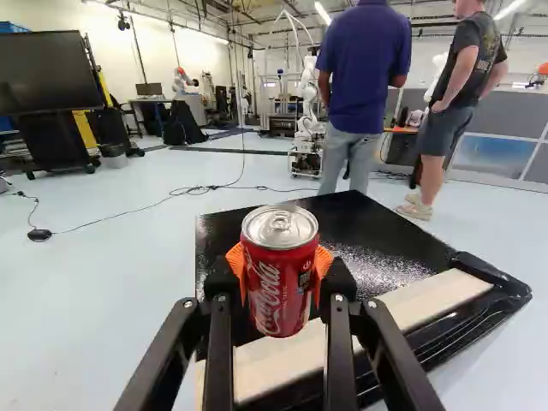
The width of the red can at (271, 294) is 4.9 cm.
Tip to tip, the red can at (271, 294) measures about 11.3 cm.
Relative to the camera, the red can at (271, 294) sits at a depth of 15.2 cm.
